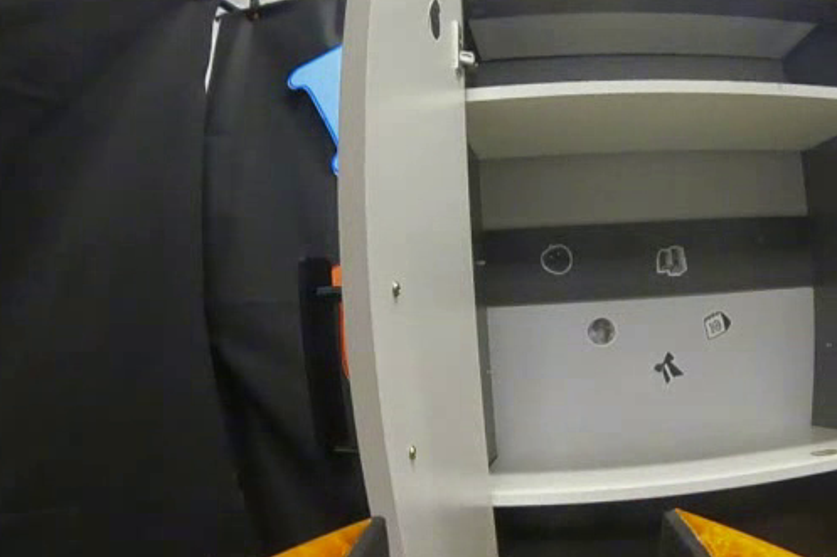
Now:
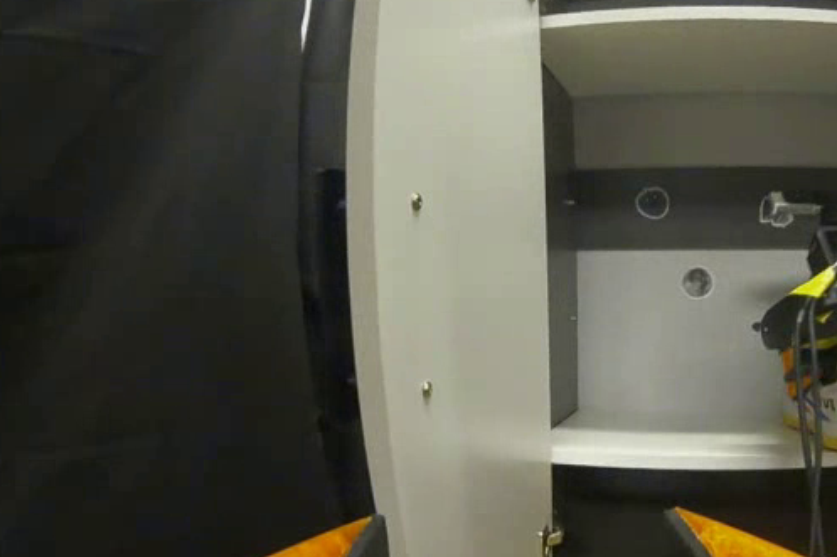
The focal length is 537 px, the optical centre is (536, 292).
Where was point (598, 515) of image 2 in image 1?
[534, 551]
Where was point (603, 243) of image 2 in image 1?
[512, 299]
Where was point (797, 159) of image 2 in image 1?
[689, 211]
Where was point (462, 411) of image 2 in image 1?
[432, 466]
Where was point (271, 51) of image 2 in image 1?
[177, 102]
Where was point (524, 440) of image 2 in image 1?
[471, 486]
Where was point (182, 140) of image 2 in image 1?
[93, 193]
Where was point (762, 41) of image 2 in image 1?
[663, 109]
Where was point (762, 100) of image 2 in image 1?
[656, 158]
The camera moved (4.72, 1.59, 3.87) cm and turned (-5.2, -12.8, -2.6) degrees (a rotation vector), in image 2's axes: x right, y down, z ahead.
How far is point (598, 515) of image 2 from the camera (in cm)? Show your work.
Match in image 1: (534, 551)
Lens distortion: too large to triangulate
Estimated depth ≈ 65.1 cm
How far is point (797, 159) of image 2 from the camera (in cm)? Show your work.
Match in image 1: (689, 211)
Lens distortion: too large to triangulate
Estimated depth ≈ 66.4 cm
